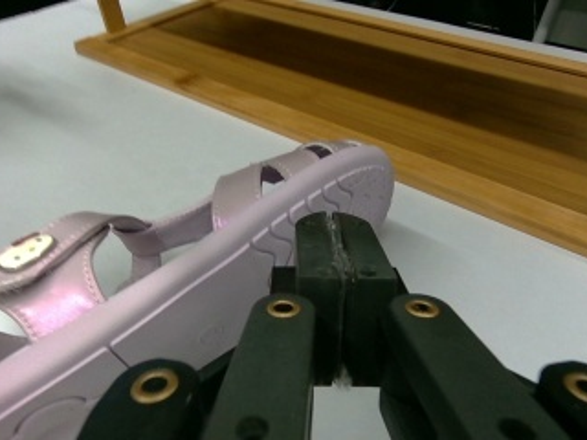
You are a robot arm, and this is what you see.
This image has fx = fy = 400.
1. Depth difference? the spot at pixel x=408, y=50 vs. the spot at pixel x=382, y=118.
8.5 cm
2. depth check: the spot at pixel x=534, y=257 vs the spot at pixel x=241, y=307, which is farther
the spot at pixel x=534, y=257
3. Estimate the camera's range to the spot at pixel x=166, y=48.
38.1 cm
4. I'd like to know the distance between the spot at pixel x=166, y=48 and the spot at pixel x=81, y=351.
35.2 cm
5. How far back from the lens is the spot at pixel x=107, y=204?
22.8 cm
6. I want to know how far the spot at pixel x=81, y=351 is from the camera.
9.8 cm
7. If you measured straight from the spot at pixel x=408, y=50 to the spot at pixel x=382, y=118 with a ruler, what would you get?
12.7 cm
